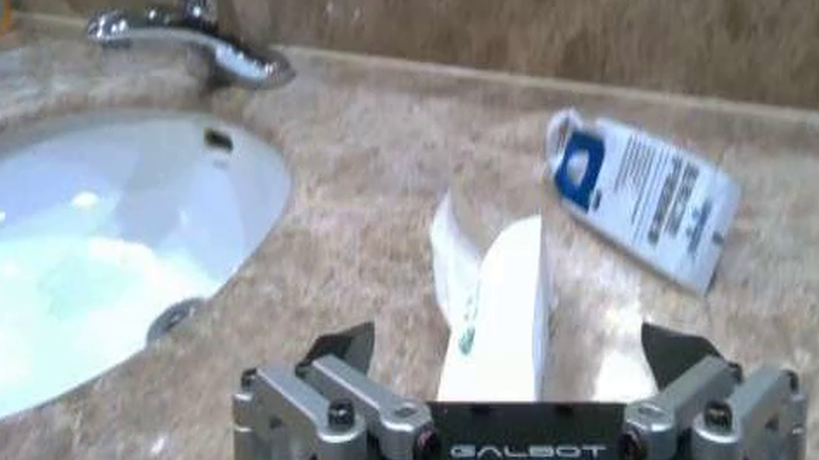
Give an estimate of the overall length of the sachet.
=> I'd say 128 mm.
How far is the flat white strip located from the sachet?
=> The distance is about 116 mm.
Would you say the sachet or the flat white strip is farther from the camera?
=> The sachet, by depth.
